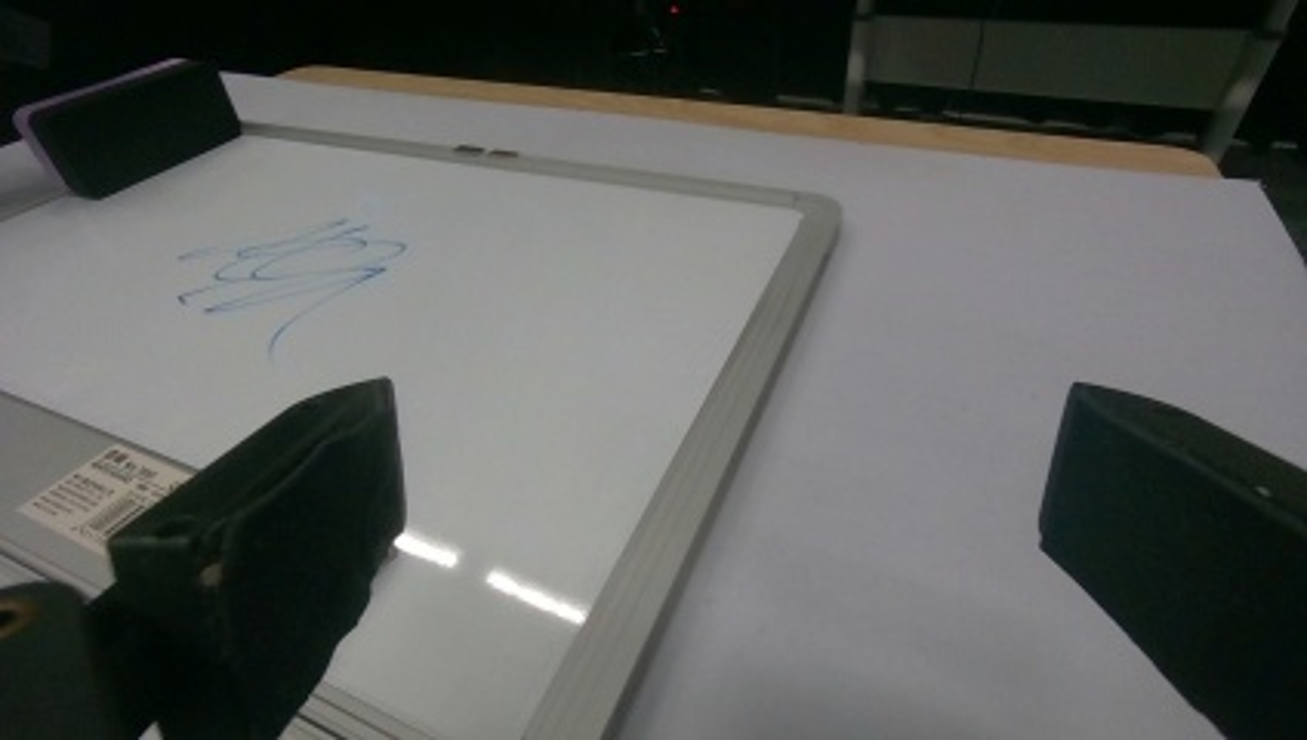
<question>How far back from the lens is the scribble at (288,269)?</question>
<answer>31.5 cm.</answer>
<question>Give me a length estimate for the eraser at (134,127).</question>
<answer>About 11.0 cm.</answer>
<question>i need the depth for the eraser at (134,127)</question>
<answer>It's 39.5 cm away.</answer>
